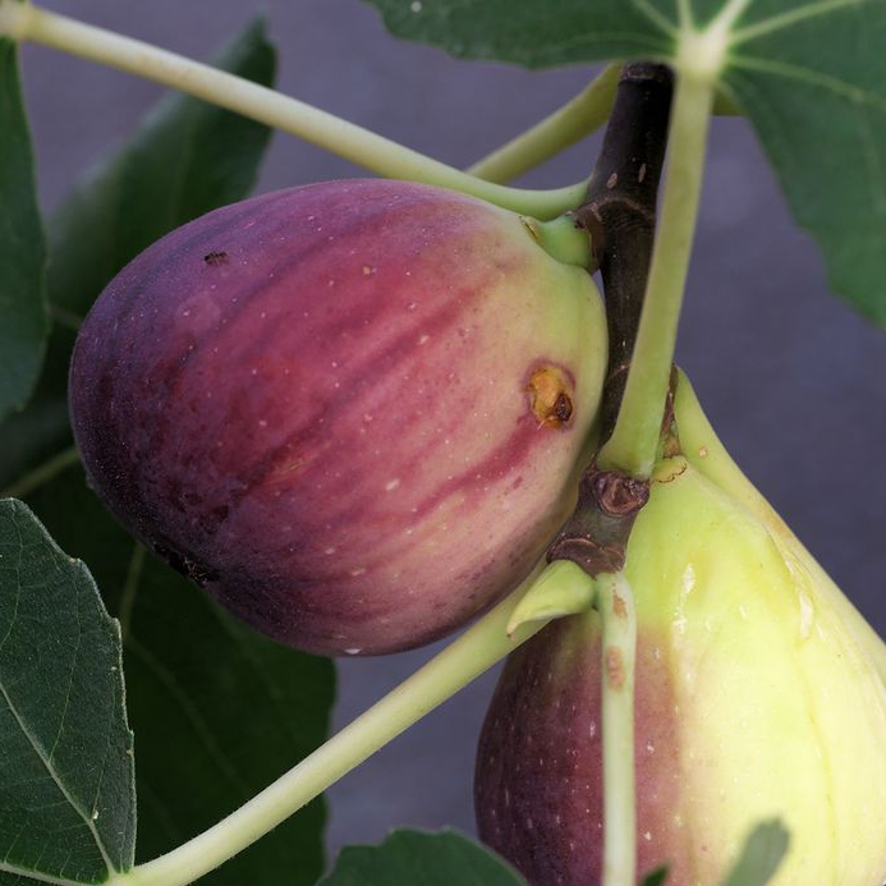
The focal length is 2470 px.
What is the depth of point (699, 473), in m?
0.269
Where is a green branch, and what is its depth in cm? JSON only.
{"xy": [329, 760], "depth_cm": 24.9}
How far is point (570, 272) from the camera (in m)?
0.259
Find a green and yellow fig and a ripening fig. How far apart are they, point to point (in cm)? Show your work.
Green and yellow fig: pixel (705, 735), depth ≈ 25.4 cm
Ripening fig: pixel (345, 405), depth ≈ 24.4 cm
Difference in the image plane ≈ 4.9 cm
Depth difference = 25.4 - 24.4 = 1.0 cm
Total distance = √(difference in the image plane² + depth difference²) = √(4.9² + 1.0²) = 5.0 cm
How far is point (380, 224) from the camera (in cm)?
25.1
